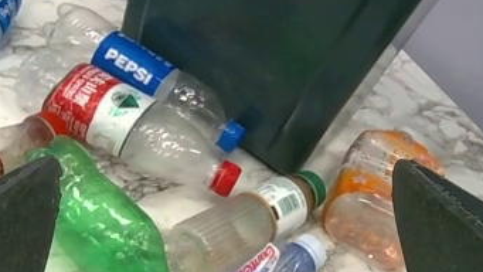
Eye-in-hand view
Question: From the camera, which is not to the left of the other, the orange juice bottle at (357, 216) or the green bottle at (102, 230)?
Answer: the orange juice bottle

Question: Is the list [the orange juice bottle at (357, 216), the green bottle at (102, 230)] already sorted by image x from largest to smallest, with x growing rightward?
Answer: yes

